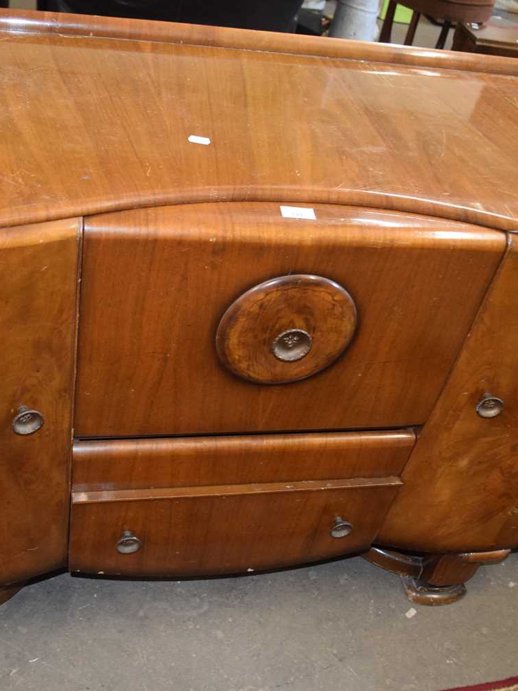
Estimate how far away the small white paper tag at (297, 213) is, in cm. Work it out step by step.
Opposite edges: (280, 211), (315, 214)
True size ≈ 3.8 cm
Size in the image = √((315 − 280)² + (214 − 211)²) = 35 px
Focal length ≈ 810 px
Distance = focal length × true size ÷ size in the image = 810 × 3.8 ÷ 35 = 87.9 cm
